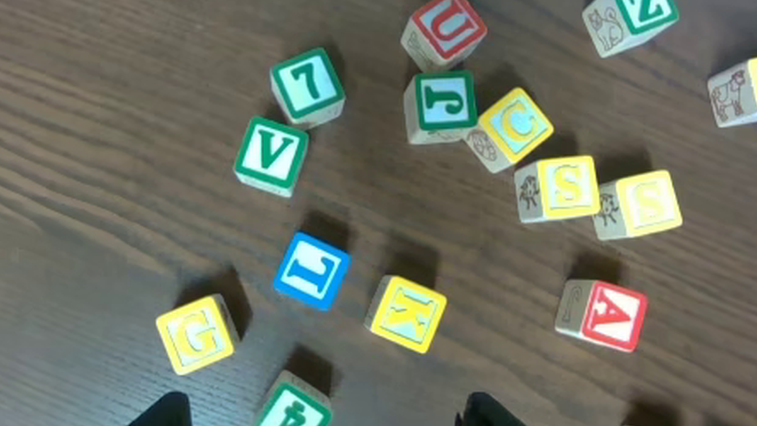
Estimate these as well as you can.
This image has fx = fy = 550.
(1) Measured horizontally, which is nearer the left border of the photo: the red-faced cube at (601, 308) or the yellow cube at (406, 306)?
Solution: The yellow cube.
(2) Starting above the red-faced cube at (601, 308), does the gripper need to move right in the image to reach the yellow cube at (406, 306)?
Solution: No.
